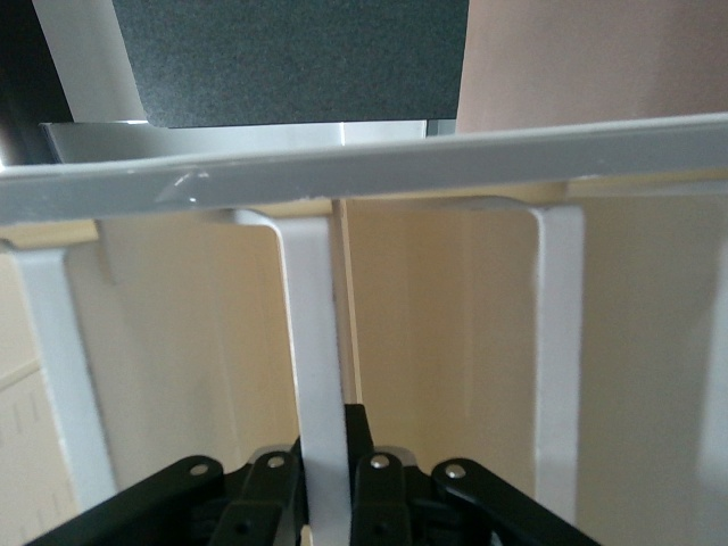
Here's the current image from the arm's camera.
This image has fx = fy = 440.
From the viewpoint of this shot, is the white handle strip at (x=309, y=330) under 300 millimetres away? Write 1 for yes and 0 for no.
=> 1
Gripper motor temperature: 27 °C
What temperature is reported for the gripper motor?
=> The reported gripper motor temperature is 27 °C.
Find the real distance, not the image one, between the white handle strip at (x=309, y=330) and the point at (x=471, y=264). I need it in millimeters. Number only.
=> 101
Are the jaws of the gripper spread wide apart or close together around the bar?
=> The jaws are close together around the bar.
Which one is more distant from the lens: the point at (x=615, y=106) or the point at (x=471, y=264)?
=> point at (x=615, y=106)
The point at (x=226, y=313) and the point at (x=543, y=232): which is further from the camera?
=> point at (x=226, y=313)
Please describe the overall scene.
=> A pale, smooth frame fills much of the view, with one bar running across and several others extending down from it. Beige panels are visible behind the bars, and a dark grey, speckled surface appears at the top. Black gripper parts with metal screws are seen at the bottom, on either side of one of the bars.
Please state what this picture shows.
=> The picture shows a close view of a pale grey or white rack-like frame with a long crossbar and several upright bars, with a black gripper at the lower edge.
